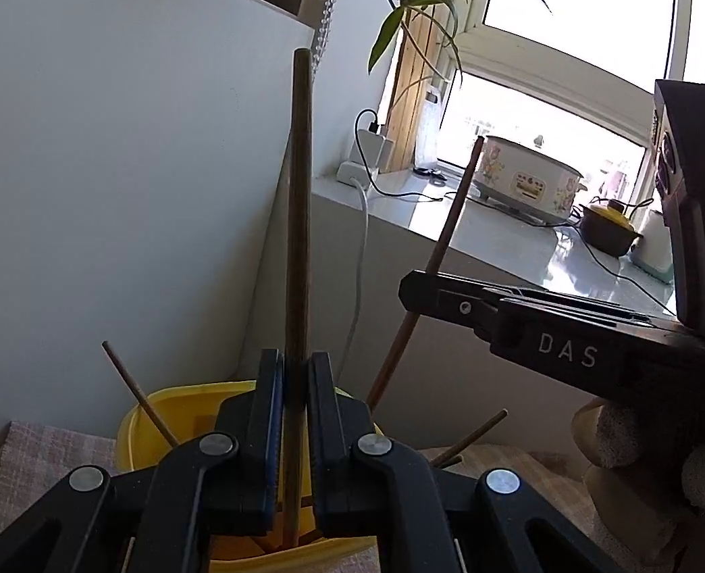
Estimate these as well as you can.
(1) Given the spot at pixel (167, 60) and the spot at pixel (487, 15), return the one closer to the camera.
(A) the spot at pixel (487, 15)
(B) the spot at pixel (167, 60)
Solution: B
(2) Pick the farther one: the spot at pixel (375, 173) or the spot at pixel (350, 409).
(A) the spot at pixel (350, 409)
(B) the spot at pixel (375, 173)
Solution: B
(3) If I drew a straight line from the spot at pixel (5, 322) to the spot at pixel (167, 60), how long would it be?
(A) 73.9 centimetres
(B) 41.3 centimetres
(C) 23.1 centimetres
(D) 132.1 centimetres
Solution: C
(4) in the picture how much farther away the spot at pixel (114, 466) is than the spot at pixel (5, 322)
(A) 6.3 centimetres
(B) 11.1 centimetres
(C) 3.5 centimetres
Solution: A
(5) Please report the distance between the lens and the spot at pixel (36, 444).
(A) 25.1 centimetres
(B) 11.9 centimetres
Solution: A
